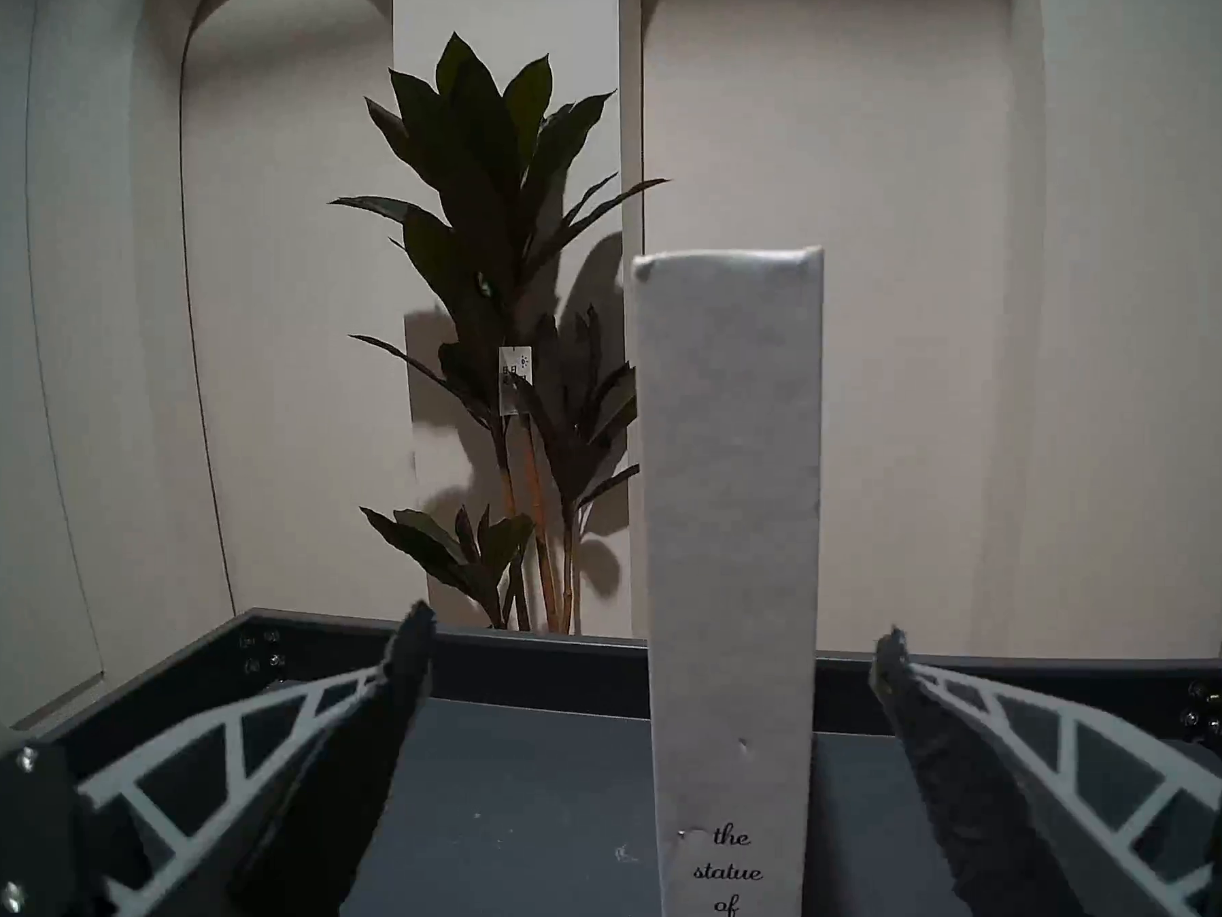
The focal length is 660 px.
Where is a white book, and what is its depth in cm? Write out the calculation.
Location: (735, 660)
Endpoints: (649, 671), (815, 671)
Size in the image = 815 - 649 = 166 px
Real size ≈ 3.9 cm
Depth = focal length * real size / size in the image = 660 * 3.9 / 166 = 15.5 cm
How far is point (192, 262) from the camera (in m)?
1.650
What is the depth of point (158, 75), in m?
1.453
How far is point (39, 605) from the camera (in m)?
1.736
